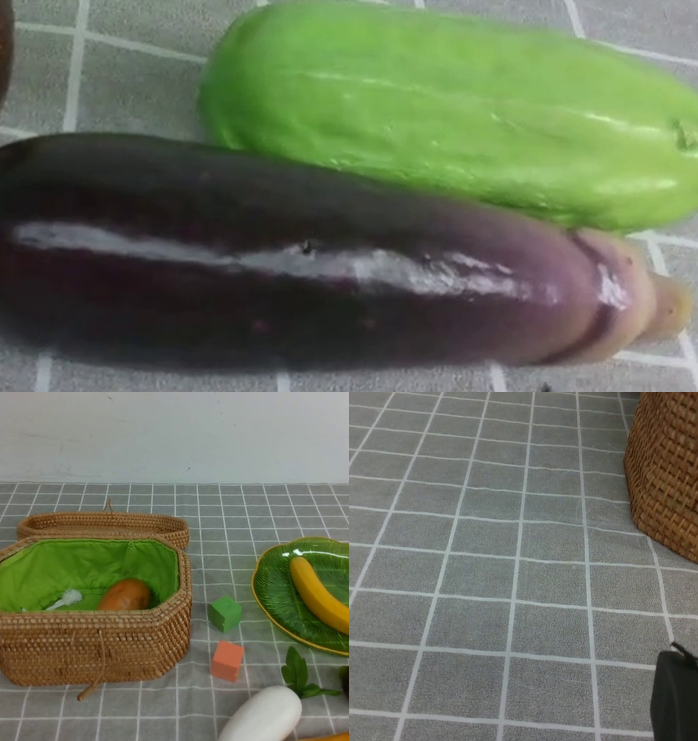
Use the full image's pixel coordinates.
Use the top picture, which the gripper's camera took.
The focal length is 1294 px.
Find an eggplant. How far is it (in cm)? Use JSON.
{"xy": [271, 249], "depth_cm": 24.2}
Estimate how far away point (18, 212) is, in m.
0.235
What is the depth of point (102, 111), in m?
0.311
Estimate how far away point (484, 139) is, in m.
0.275
